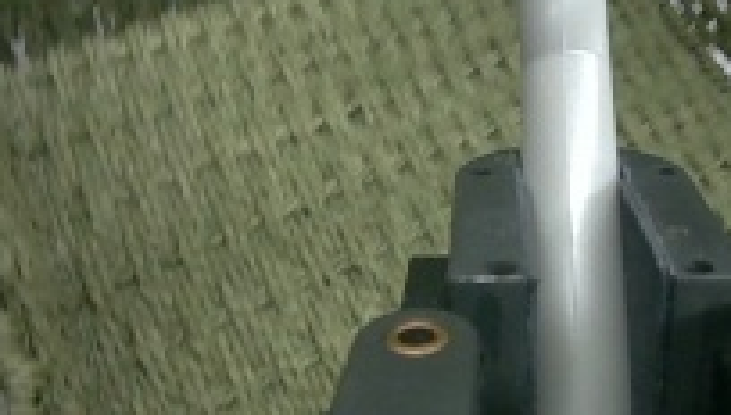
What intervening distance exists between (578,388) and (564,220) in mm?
20

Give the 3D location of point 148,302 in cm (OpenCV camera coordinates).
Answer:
(-6.2, 2.7, 24.5)

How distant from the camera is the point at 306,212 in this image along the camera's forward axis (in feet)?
0.853

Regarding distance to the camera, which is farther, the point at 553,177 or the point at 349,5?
the point at 349,5

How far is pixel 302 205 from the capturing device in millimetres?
261

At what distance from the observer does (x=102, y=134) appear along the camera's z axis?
0.272 meters

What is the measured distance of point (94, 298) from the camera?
0.245 metres

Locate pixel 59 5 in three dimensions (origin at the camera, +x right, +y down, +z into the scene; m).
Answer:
(-0.105, -0.071, 0.289)

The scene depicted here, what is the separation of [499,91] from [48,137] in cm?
15.2

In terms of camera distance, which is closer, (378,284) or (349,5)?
(378,284)

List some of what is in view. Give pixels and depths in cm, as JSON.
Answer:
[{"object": "basket floor", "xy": [191, 198], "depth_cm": 26.1}]

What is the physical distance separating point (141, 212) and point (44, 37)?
0.079 meters

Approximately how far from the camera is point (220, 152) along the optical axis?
0.270 metres

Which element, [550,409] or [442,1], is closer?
[550,409]

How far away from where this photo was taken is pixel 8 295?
0.175m

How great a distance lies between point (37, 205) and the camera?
259mm

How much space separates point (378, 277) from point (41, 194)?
0.107 m

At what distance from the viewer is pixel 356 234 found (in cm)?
25.7
